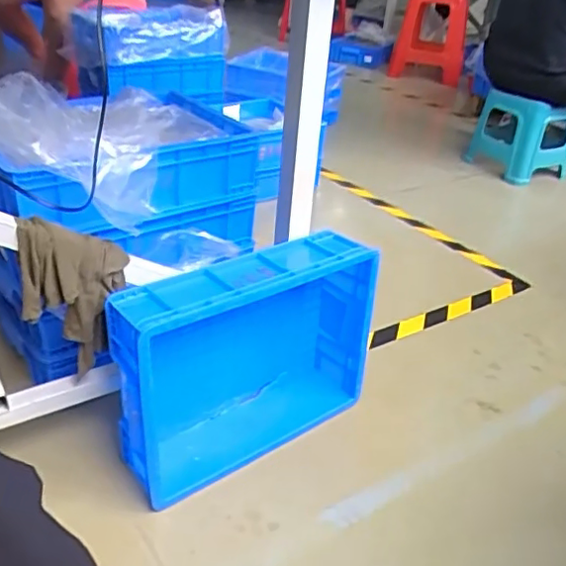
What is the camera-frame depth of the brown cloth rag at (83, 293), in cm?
78.9
